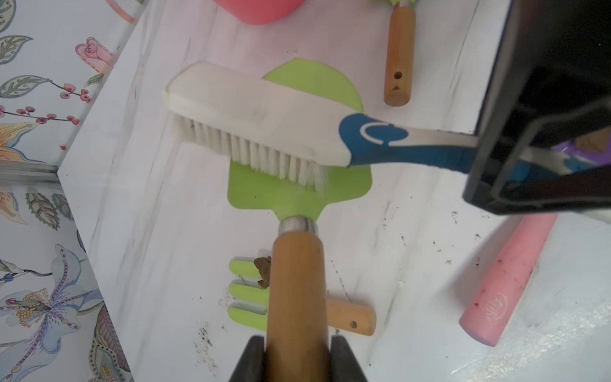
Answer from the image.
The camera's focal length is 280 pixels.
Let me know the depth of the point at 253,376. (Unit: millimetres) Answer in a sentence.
In camera coordinates, the point at 253,376 has a depth of 73 mm.
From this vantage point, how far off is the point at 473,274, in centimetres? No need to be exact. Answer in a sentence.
The distance between the lens and the point at 473,274 is 23 cm.
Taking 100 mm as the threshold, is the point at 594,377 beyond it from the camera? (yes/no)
yes
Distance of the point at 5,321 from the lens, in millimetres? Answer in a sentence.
From where the picture was taken, the point at 5,321 is about 406 mm away.
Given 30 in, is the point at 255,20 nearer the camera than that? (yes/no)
yes
